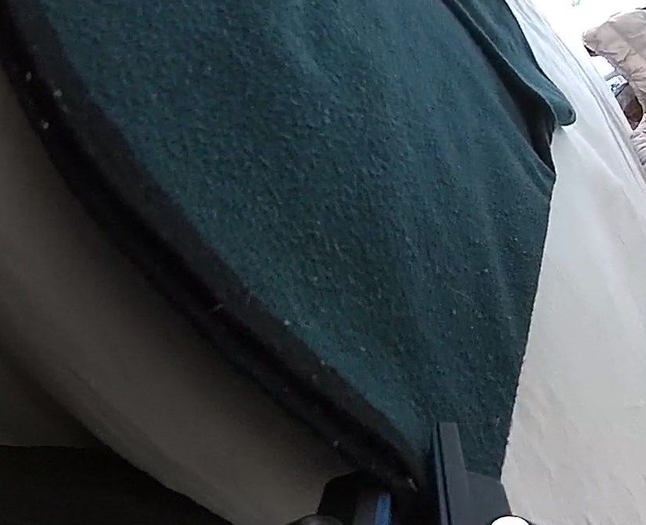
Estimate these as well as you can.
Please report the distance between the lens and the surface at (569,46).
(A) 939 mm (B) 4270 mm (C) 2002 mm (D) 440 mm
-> (A) 939 mm
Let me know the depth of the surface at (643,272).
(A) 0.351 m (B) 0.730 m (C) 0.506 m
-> (C) 0.506 m
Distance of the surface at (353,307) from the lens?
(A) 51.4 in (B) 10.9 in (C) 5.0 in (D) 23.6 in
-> (C) 5.0 in
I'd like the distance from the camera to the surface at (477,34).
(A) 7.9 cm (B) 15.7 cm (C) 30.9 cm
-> (C) 30.9 cm
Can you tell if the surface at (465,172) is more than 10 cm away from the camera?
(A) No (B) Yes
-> (B) Yes
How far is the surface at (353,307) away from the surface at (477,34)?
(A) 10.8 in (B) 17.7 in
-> (A) 10.8 in
